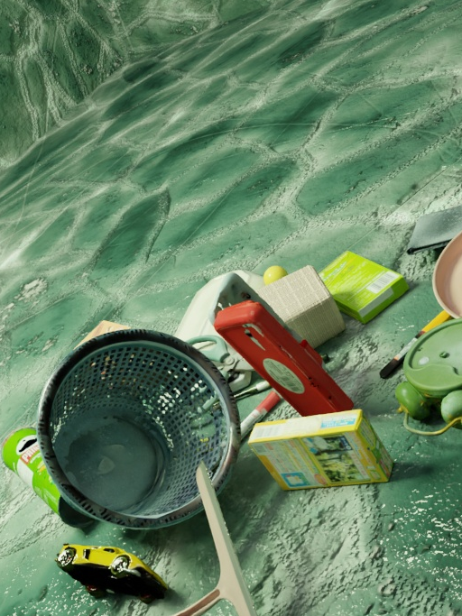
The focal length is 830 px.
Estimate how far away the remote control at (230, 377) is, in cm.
119.2
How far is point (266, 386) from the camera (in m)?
1.12
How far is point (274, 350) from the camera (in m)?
0.95
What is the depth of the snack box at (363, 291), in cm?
120.7
